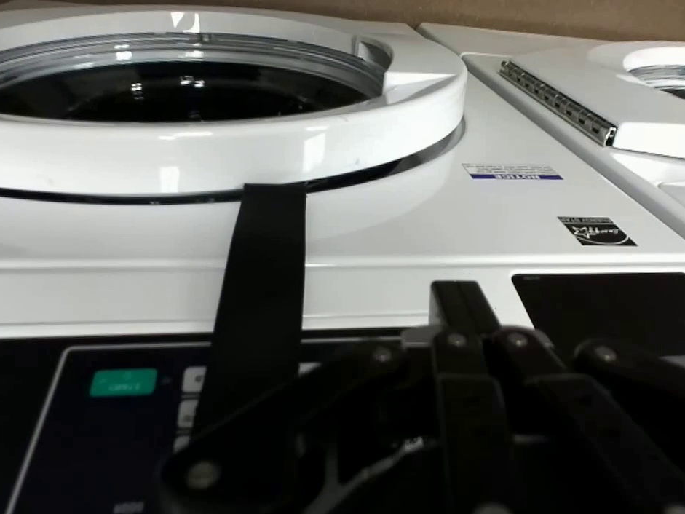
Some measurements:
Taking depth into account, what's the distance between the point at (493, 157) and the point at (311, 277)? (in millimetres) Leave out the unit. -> 229
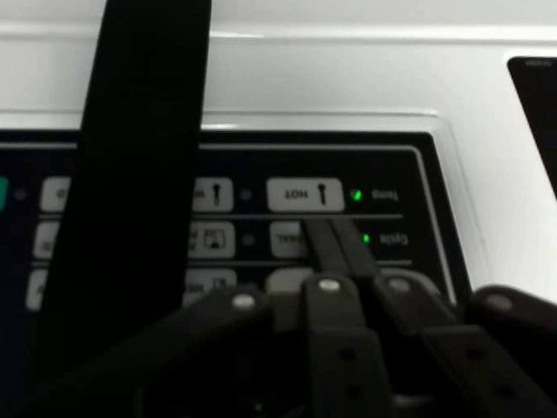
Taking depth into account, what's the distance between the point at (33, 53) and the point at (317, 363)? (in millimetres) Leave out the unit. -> 163
